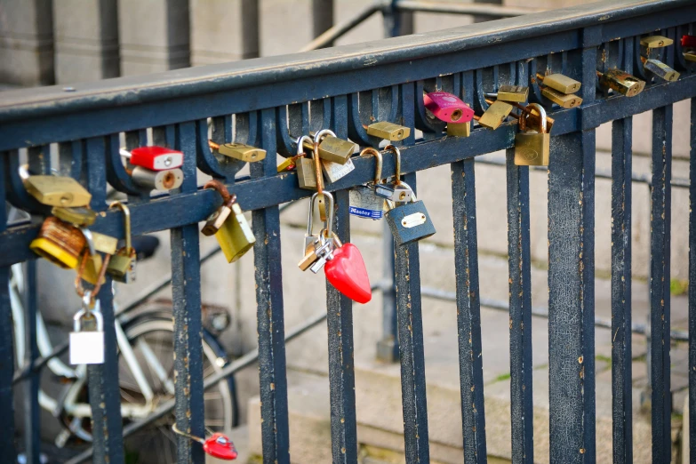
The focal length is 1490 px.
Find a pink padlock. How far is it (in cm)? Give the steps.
Pixel: (448, 108)
Endpoints: (423, 97), (473, 117)
Size in pixels = √((473 − 423)² + (117 − 97)²) = 54 px
True size ≈ 5.8 cm
Depth = focal length × true size / size in pixels = 1490 × 5.8 / 54 = 160.0 cm
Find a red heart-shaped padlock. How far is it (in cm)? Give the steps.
Pixel: (349, 274)
Endpoints: (337, 248), (364, 303)
Size in pixels = √((364 − 337)² + (303 − 248)²) = 61 px
True size ≈ 6.1 cm
Depth = focal length × true size / size in pixels = 1490 × 6.1 / 61 = 149.0 cm
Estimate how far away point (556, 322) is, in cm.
187.5
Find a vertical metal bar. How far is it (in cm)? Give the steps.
Pixel: (468, 308)
Endpoints: (462, 162), (473, 460)
Size in pixels = √((473 − 462)² + (460 − 162)²) = 298 px
True size ≈ 34.2 cm
Depth = focal length × true size / size in pixels = 1490 × 34.2 / 298 = 171.0 cm
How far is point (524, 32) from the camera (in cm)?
167.9
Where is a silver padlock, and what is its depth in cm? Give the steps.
Pixel: (87, 339)
Endpoints: (86, 364), (90, 292)
Size in pixels = √((90 − 86)² + (364 − 292)²) = 72 px
True size ≈ 6.3 cm
Depth = focal length × true size / size in pixels = 1490 × 6.3 / 72 = 130.4 cm
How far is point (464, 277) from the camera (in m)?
1.697
